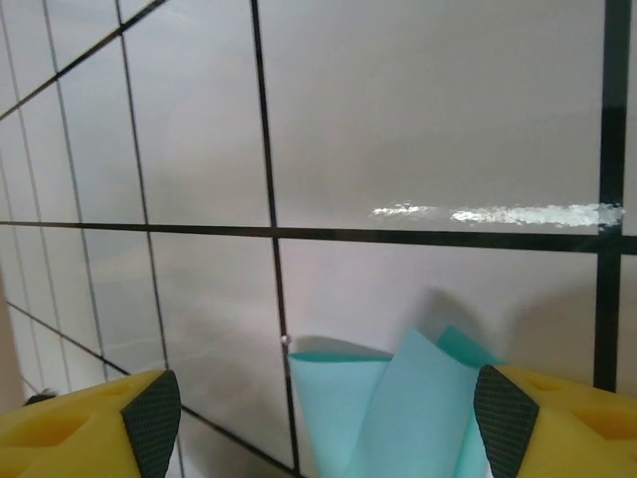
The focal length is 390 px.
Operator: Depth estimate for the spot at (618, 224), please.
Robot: Close to 0.078 meters.
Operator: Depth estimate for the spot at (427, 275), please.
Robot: Close to 0.107 meters.
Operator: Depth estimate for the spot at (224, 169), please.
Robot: Close to 0.158 meters.
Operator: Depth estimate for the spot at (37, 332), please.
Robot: Close to 0.414 meters.
